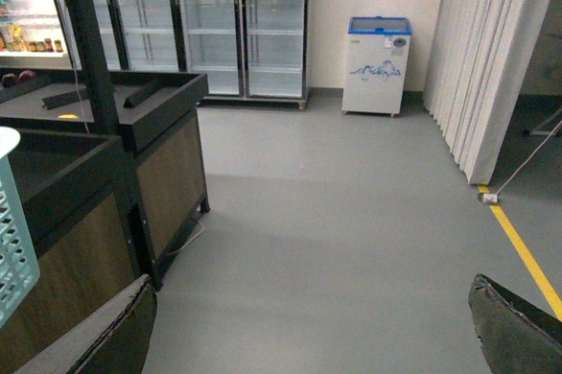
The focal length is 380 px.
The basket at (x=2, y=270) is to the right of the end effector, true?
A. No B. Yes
A. No
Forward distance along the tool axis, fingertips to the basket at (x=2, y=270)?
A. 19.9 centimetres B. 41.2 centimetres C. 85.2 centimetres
A. 19.9 centimetres
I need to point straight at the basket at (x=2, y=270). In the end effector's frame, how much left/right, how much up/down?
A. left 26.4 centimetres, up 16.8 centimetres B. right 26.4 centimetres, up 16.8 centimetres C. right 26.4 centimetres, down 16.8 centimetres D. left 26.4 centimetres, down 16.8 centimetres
D. left 26.4 centimetres, down 16.8 centimetres
